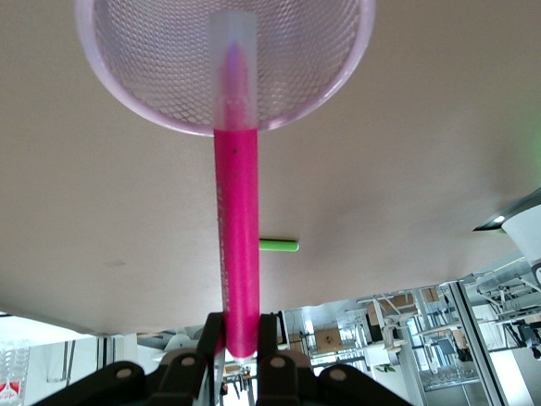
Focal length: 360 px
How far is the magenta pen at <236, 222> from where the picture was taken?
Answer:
around 12.6 cm
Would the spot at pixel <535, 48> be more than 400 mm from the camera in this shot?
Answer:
no
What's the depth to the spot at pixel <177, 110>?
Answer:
around 14.0 cm
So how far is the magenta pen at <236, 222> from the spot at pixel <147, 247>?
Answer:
around 42.2 cm
